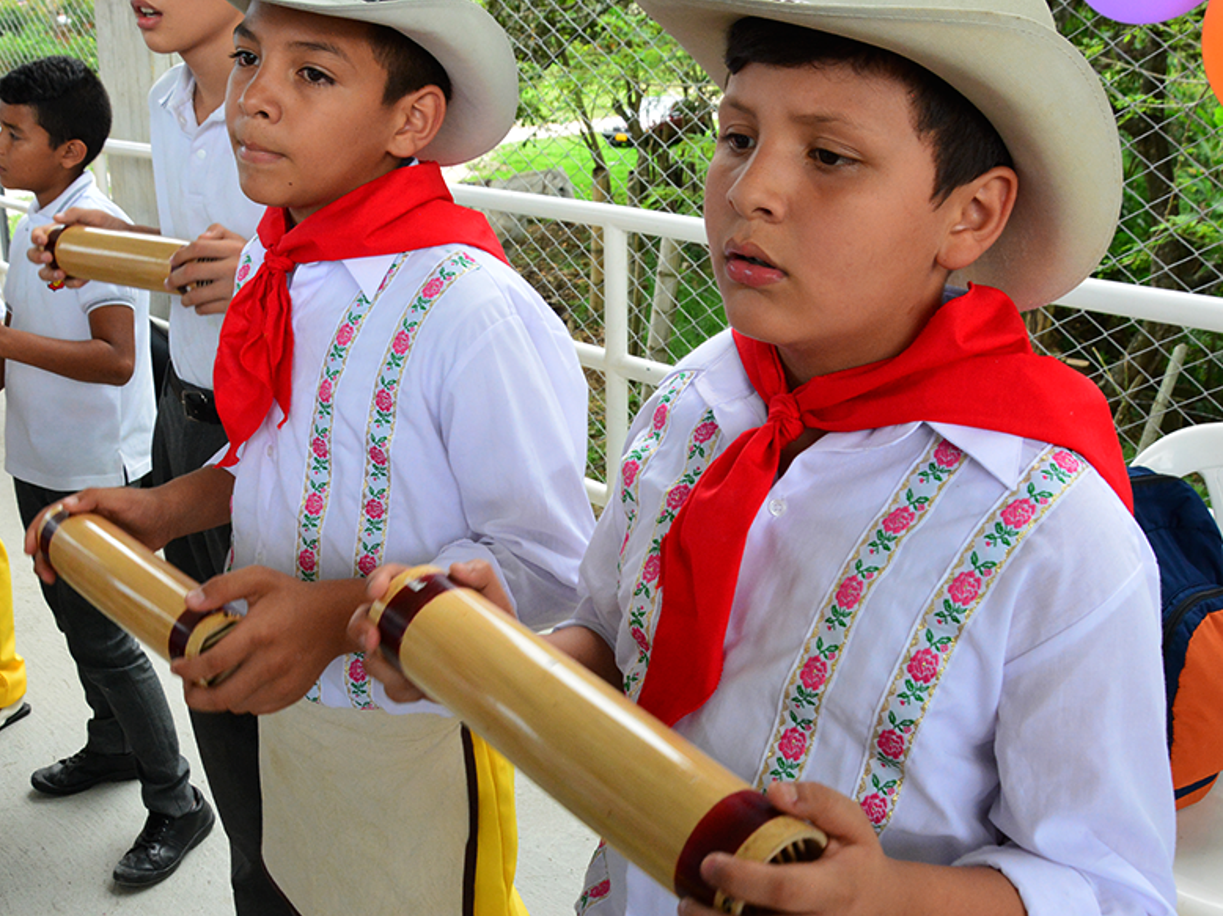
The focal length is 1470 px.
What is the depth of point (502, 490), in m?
1.363
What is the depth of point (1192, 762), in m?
1.229
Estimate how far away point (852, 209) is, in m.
1.030
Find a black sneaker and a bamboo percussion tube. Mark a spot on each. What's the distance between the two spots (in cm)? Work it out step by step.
Black sneaker: at (84, 772), depth ≈ 240.2 cm
Bamboo percussion tube: at (582, 737), depth ≈ 90.4 cm
Offset across the image ≈ 79.0 cm
Depth offset = 240.2 - 90.4 = 149.8 cm
Distance = sqrt(offset across the image^2 + depth offset^2) = sqrt(79.0^2 + 149.8^2) = 169.4 cm
